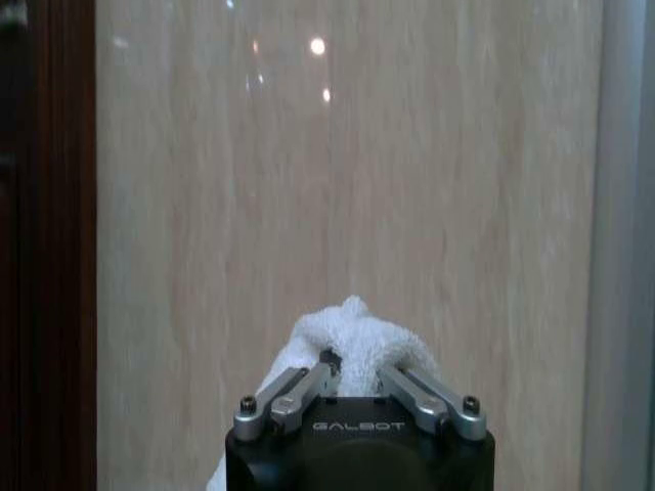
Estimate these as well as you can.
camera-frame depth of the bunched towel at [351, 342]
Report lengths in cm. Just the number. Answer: 18.6
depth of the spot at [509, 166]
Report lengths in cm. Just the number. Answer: 29.7
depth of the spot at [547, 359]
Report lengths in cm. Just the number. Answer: 29.7
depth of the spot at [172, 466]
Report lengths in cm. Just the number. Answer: 34.3
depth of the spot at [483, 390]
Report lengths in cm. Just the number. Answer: 30.4
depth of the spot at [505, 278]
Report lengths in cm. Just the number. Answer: 30.0
